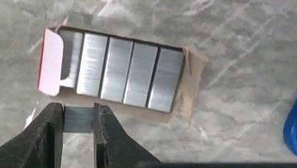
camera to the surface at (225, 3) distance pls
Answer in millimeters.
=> 198 mm
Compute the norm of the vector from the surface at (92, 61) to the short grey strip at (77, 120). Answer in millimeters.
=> 53 mm
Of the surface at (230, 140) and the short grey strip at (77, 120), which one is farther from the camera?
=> the surface at (230, 140)
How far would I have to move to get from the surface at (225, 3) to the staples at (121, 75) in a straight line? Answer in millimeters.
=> 65 mm
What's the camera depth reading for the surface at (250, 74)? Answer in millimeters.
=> 211 mm
